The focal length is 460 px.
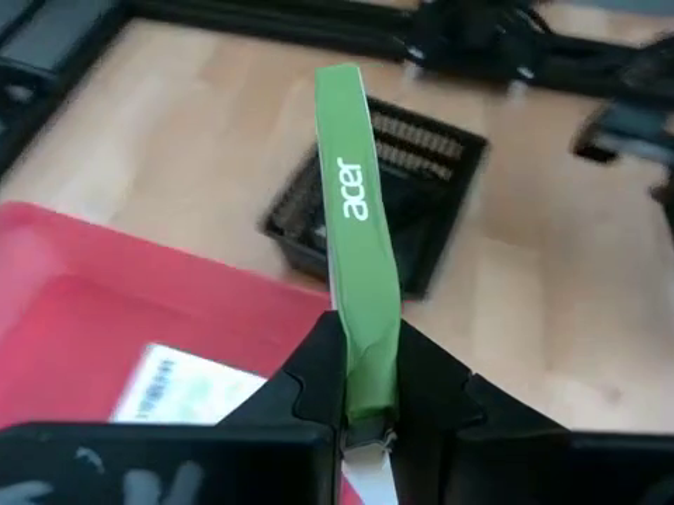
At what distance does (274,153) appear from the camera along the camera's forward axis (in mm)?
392

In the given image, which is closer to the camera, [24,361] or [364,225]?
[364,225]

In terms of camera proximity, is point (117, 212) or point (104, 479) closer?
point (104, 479)

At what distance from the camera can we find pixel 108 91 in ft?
1.37

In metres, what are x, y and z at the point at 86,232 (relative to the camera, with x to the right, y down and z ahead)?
(-0.149, -0.012, 0.261)

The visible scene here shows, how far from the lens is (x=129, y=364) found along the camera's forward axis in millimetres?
278

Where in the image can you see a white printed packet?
(180, 389)

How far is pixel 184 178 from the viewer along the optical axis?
0.37 m

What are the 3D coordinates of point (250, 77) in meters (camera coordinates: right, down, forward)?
(-0.086, -0.173, 0.447)

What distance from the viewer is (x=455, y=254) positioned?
1.147 ft

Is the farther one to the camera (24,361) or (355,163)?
(24,361)

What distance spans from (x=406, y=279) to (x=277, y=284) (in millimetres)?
113

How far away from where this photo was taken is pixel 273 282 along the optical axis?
245mm

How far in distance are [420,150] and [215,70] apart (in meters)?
0.23

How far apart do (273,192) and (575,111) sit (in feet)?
1.02

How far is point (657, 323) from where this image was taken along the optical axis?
333 millimetres

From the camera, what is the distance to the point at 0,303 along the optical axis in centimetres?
27.7

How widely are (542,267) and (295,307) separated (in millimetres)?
202
